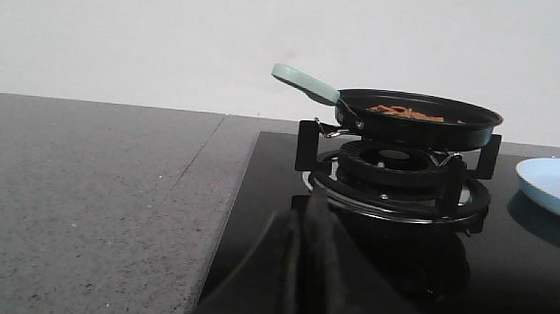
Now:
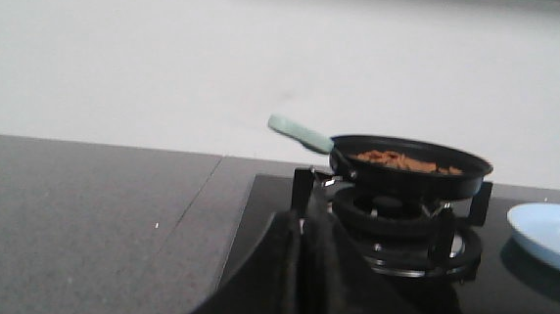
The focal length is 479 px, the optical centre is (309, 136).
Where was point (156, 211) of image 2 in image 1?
[159, 165]
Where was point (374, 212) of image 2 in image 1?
[381, 164]
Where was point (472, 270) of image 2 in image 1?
[479, 220]
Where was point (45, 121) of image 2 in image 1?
[46, 80]
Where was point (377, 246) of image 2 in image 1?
[384, 197]
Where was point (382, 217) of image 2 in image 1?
[389, 169]
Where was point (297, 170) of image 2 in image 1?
[302, 122]
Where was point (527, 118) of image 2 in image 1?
[536, 76]
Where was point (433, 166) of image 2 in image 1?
[440, 120]
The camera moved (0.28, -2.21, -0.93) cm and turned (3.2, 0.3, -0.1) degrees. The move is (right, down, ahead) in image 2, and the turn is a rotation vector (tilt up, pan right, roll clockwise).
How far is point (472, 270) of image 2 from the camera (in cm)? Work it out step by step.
In image 1: (479, 220)
Lens distortion: small
With the camera's turn undone = (479, 220) rotated by (-3.2, -0.3, 0.1) degrees = (478, 248)
Parallax in y = 248 - 270 = -22 px
Pixels from centre = 248 - 136 = 112 px
Depth = (focal length · move down - pixels from centre · move ahead) / parallax = (479 · (-2.21) - 112 · (-0.93)) / (-22) = (-1058.59 - (-104.16)) / (-22) = -954.43 / (-22) = 43.4 cm
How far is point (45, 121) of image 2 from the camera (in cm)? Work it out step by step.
In image 1: (46, 80)
Lens distortion: small
With the camera's turn undone = (46, 80) rotated by (-3.2, -0.3, 0.1) degrees = (44, 106)
Parallax in y = 106 - 121 = -15 px
Pixels from centre = 106 - 136 = -30 px
Depth = (focal length · move down - pixels from centre · move ahead) / parallax = (479 · (-2.21) - (-30) · (-0.93)) / (-15) = (-1058.59 - 27.9) / (-15) = -1086.49 / (-15) = 72.4 cm
